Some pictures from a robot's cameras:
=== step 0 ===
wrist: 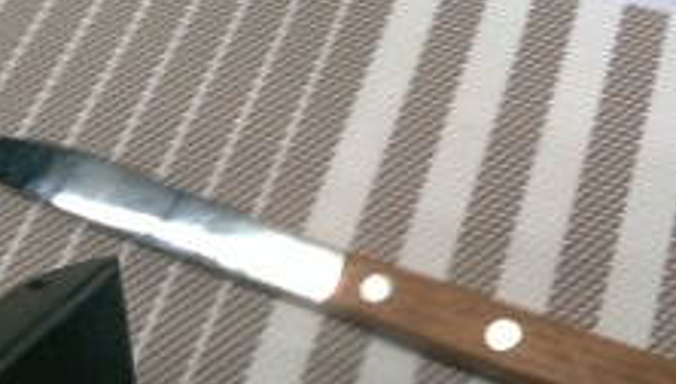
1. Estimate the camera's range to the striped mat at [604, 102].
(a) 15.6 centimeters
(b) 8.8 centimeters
a
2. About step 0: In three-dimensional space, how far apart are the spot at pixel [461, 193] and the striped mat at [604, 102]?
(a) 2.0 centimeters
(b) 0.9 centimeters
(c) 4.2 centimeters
c
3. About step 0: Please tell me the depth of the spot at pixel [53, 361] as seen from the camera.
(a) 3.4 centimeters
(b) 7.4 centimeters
b
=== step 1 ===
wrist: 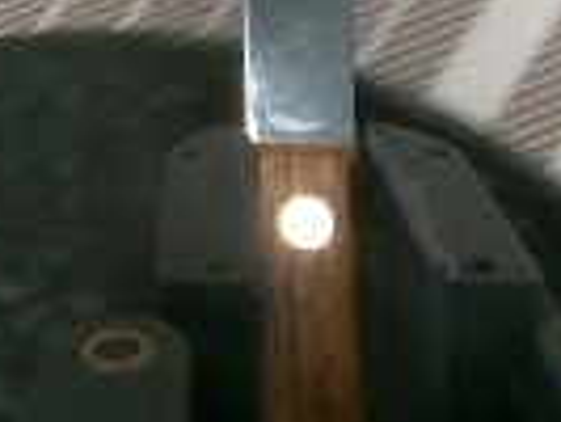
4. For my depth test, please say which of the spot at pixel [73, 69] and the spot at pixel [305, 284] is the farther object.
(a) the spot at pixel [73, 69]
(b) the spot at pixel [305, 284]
a
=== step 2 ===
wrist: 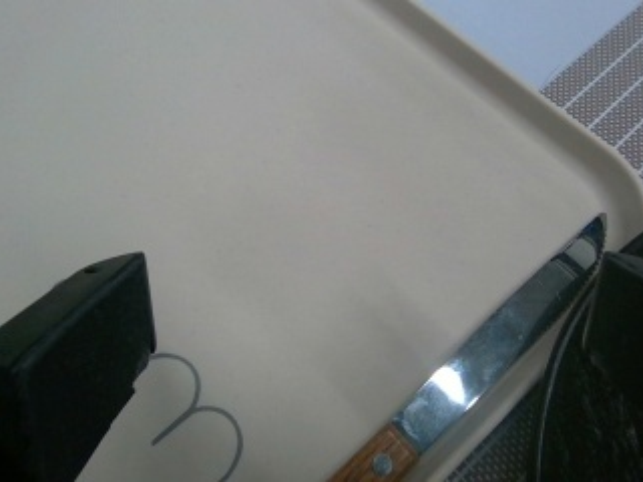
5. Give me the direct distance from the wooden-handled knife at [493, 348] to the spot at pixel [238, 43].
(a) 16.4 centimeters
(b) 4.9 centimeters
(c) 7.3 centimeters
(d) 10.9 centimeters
a
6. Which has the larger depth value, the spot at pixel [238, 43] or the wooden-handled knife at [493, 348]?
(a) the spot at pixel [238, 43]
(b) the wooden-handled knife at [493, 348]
a
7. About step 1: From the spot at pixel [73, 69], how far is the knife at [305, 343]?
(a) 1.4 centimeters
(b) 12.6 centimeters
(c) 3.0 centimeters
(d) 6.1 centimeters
d
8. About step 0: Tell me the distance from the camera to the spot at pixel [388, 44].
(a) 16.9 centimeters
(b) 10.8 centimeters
a
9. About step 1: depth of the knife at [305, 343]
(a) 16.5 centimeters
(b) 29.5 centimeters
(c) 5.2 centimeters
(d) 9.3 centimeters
d
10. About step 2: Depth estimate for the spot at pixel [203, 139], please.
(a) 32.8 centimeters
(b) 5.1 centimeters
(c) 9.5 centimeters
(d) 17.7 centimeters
d
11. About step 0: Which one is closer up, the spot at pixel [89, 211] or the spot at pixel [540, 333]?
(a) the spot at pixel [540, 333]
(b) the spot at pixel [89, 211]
a
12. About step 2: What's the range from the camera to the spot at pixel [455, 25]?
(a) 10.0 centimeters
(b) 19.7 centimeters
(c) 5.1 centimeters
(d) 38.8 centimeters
b
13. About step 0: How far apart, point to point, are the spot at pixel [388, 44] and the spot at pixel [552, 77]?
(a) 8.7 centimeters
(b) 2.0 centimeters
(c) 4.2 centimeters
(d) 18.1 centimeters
c
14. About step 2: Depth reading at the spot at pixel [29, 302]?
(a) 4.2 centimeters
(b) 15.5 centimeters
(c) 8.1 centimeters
b
